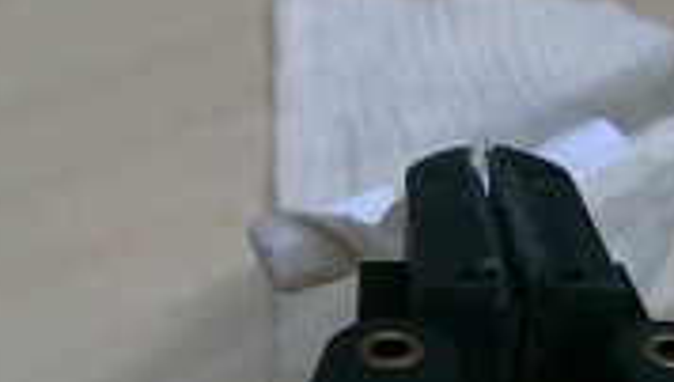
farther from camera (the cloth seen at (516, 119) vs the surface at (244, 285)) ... The cloth seen at (516, 119).
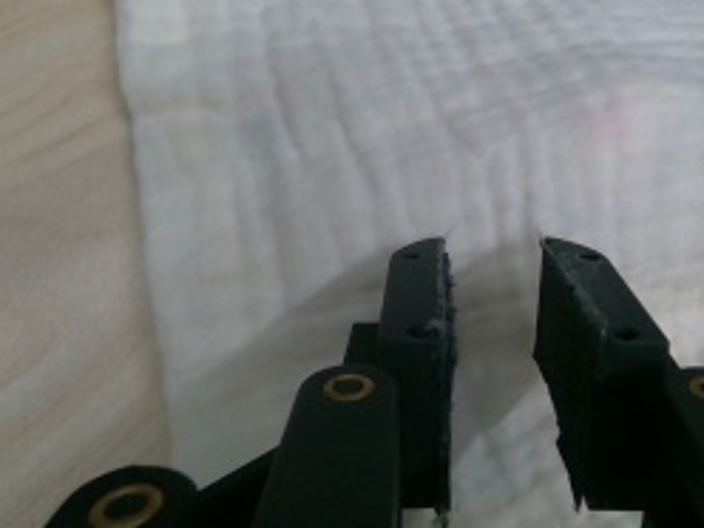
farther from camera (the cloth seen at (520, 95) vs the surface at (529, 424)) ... The cloth seen at (520, 95).
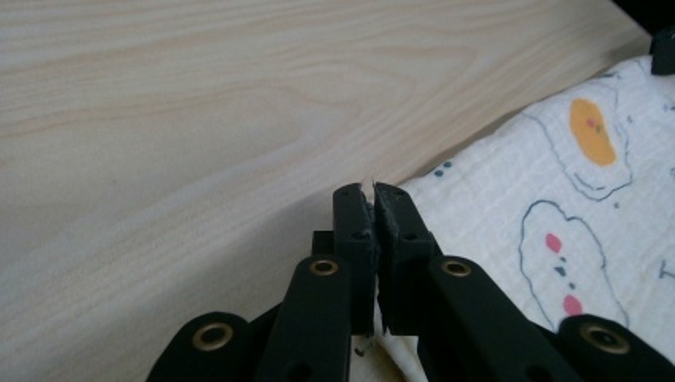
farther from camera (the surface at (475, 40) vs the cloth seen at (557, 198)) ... The surface at (475, 40).
